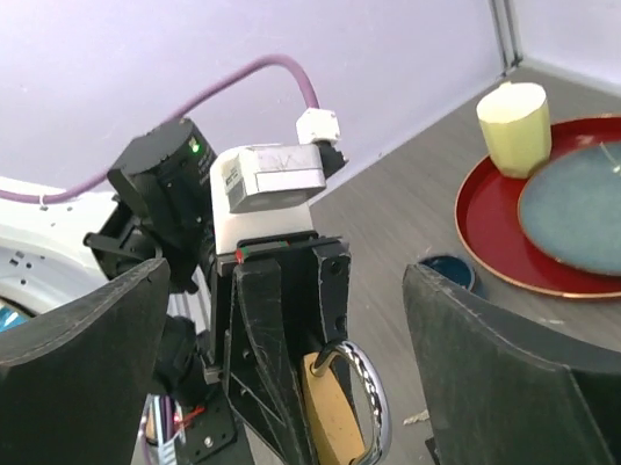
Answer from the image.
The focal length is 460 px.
Depth estimate for the surface at <187, 342>, please. Give it in cm. A rough figure will do. Number only.
Answer: 58
what depth is the surface at <246, 55> at
Give it in cm. A rough figure will do. Number only.
Answer: 72
Is the surface at <456, 153> less than 30 centimeters out from the lens?
Answer: No.
Give me the direct distance from the surface at <257, 431> to the surface at <456, 153>. Give it in cm. A rough figure will do. Number only.
Answer: 61
